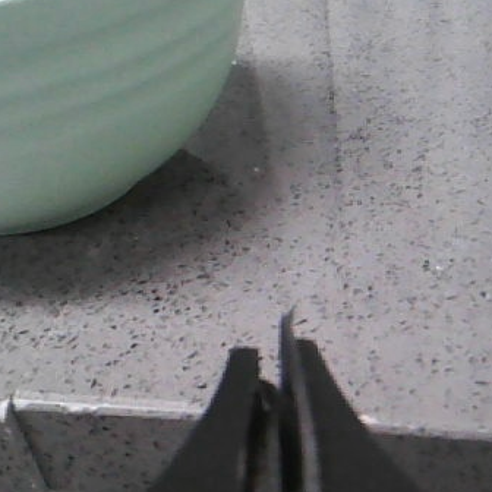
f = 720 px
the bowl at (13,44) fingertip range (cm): 11.3
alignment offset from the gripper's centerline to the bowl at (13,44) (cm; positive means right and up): [-6.4, 4.5]
